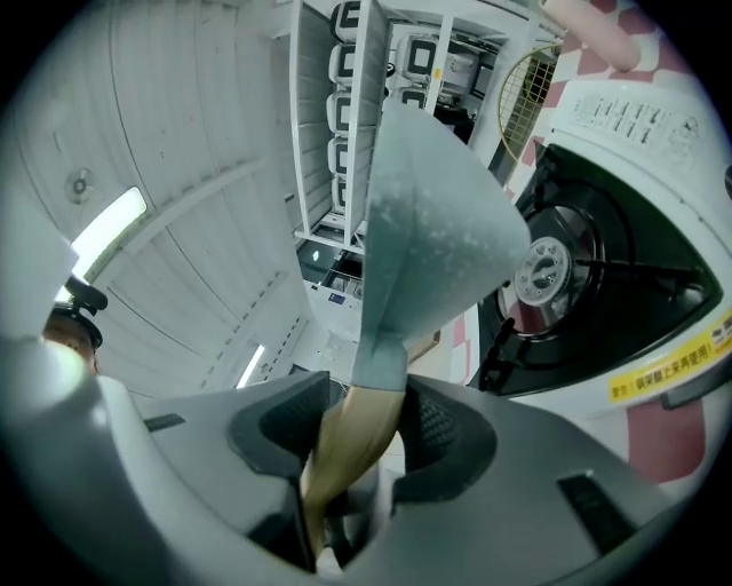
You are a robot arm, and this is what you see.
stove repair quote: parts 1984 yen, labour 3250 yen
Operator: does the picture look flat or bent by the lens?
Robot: strongly bent, like a fisheye
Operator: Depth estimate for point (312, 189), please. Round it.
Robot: 1.4 metres
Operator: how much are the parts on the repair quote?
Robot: the parts cost 1984 yen.
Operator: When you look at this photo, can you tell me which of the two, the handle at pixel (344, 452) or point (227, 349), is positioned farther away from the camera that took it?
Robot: Point (227, 349)
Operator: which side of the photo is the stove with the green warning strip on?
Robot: the stove is on the right, but its warning strip is yellow, not green.
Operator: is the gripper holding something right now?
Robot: yes, it is
